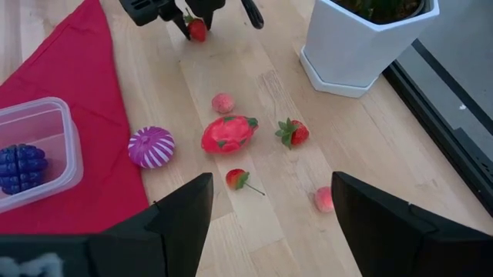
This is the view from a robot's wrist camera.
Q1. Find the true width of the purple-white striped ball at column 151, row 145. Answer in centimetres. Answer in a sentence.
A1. Measured across, the purple-white striped ball at column 151, row 145 comes to 5.2 centimetres.

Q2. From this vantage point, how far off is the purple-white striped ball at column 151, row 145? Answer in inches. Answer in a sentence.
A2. Relative to the camera, the purple-white striped ball at column 151, row 145 sits at a depth of 11.8 inches.

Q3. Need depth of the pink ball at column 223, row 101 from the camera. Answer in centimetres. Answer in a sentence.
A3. From the lens, the pink ball at column 223, row 101 is about 35.0 centimetres away.

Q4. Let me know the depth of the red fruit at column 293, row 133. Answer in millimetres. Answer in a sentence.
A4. Looking through the camera, the red fruit at column 293, row 133 is about 328 millimetres away.

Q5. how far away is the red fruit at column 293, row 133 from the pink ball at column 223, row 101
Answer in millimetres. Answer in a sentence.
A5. The 3D distance between the pink ball at column 223, row 101 and the red fruit at column 293, row 133 comes to 107 millimetres.

